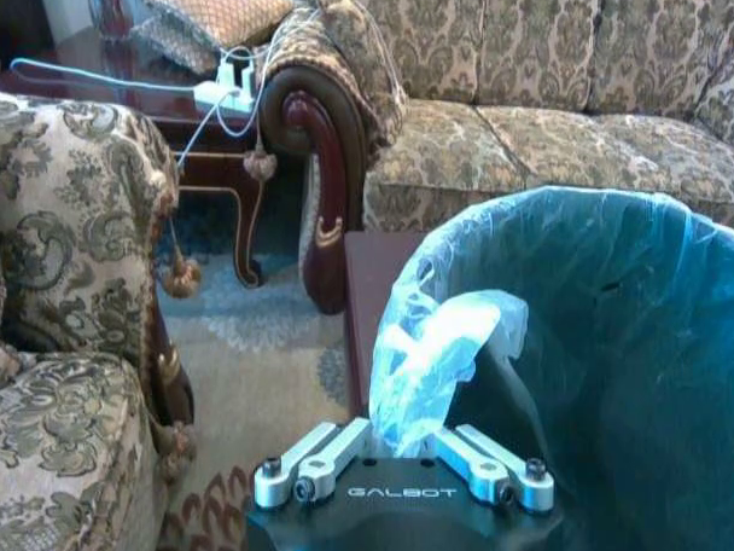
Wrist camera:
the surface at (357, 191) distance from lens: 1.23 m
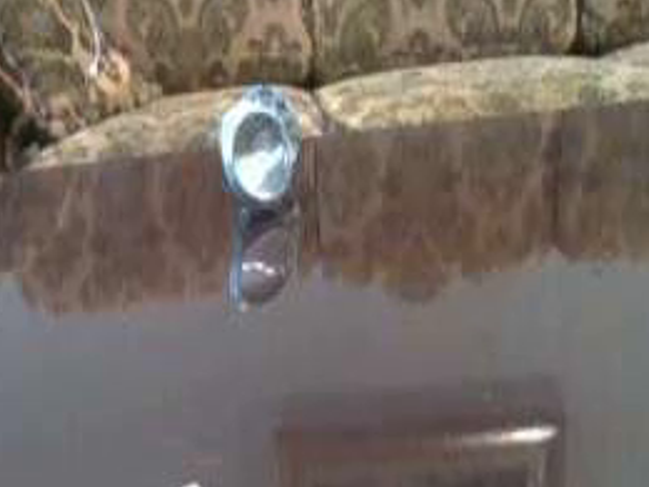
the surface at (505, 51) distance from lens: 1.76 m
